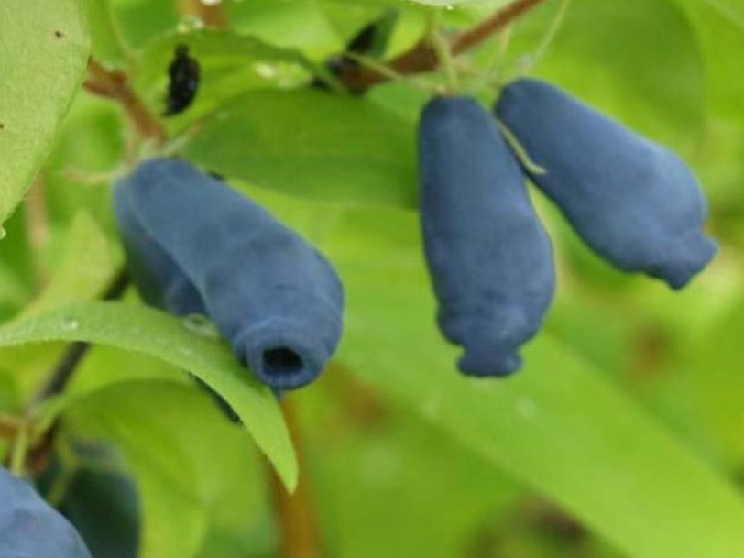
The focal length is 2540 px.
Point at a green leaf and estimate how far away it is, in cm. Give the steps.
Position in the image: (165, 349)
Opposite edges: (7, 324), (280, 414)
Size in the image = sqrt((280 - 7)^2 + (414 - 324)^2) = 287 px
True size ≈ 2.3 cm
Distance = focal length * true size / size in the image = 2540 * 2.3 / 287 = 20.4 cm
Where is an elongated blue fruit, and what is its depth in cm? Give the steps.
Position in the image: (480, 237)
Opposite edges: (453, 97), (507, 373)
Size in the image = sqrt((507 - 453)^2 + (373 - 97)^2) = 281 px
True size ≈ 2.4 cm
Distance = focal length * true size / size in the image = 2540 * 2.4 / 281 = 21.7 cm
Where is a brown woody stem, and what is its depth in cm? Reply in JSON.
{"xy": [124, 98], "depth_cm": 23.0}
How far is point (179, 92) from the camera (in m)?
0.226
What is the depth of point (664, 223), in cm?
21.7
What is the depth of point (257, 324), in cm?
20.0
